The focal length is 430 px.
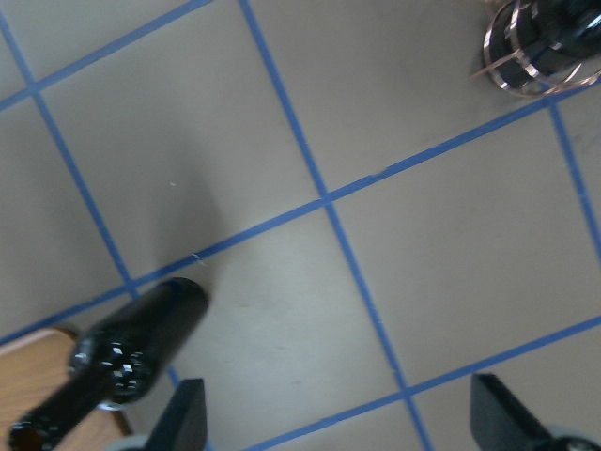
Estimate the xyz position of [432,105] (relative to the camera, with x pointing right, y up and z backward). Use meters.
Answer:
(0.128, 0.118, -0.439)

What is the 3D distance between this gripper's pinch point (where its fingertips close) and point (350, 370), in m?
0.347

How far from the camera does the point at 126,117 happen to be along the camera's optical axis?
459mm

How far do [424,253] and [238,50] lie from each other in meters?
0.286

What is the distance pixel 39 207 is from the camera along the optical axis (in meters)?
0.480

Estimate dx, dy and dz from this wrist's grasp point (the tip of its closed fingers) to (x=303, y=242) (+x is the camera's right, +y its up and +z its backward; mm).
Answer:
(-13, 38, -309)

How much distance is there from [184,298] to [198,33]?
10.62 inches

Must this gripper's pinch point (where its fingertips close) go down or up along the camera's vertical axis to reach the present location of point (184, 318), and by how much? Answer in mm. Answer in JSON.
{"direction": "down", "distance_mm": 31}

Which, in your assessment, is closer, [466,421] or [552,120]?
[552,120]

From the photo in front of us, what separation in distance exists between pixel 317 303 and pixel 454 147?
0.717 feet

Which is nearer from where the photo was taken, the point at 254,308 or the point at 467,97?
the point at 467,97

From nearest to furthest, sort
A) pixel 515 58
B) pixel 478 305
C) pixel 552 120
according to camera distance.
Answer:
pixel 515 58 < pixel 552 120 < pixel 478 305

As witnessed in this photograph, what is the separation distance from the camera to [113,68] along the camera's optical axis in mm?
452

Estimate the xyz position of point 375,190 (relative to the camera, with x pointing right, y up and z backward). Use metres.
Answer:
(0.072, 0.034, -0.456)

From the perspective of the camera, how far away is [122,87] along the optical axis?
17.91 inches

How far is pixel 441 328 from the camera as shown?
474 millimetres

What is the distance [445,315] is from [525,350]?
3.79 inches

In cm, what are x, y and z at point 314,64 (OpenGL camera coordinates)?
(0.8, 16.0, -44.0)

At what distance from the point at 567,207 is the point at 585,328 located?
13.5 centimetres

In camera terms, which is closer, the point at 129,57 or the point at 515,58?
the point at 515,58

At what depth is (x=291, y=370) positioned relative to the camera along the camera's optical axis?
1.612 ft

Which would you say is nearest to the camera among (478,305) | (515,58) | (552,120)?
(515,58)

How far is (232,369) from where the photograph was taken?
496 millimetres

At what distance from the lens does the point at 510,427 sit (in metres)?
0.118

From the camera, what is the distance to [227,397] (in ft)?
1.644

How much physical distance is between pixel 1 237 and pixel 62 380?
179 mm

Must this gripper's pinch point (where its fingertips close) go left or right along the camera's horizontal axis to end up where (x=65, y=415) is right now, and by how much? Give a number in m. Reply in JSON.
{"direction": "left", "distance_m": 0.157}
